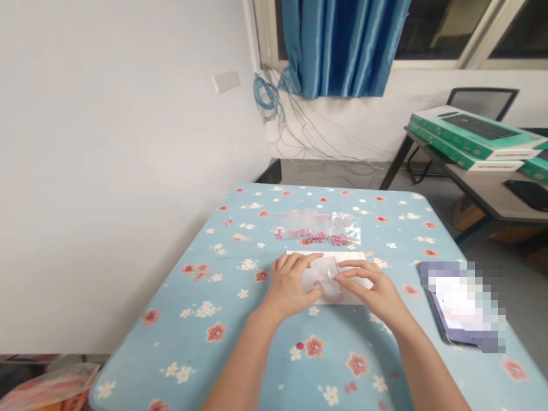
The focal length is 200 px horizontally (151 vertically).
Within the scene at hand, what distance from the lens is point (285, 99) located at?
1619 millimetres

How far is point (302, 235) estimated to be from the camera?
464mm

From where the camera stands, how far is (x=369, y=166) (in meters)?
1.93

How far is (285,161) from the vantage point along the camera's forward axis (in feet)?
6.72

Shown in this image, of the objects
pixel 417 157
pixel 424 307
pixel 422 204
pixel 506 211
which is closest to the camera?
pixel 424 307

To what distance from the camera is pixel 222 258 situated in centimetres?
44.5

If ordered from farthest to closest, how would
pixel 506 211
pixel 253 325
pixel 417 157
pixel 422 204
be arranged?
pixel 417 157
pixel 422 204
pixel 506 211
pixel 253 325

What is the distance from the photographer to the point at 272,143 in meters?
1.96

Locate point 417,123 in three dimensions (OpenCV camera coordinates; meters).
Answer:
(0.647, -0.492, 0.806)

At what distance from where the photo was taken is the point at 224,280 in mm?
405

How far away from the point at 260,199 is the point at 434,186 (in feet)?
5.31

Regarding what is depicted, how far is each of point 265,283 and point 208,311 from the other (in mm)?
107

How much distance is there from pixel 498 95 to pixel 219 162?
6.733ft

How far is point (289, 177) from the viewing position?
6.201 feet

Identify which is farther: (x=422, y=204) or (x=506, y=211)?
(x=422, y=204)

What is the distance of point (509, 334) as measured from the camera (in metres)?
0.26

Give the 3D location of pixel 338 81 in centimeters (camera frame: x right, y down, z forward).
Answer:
(46.7, -119.1, 134.3)

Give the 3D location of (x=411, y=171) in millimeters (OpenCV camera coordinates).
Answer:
(1331, -438, 1762)

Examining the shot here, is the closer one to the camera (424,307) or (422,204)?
(424,307)

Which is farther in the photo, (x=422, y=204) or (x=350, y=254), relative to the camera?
(x=422, y=204)

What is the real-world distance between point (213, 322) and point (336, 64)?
6.054ft

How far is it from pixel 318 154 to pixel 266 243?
1.81m

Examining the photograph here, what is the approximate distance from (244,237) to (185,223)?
15.25 inches
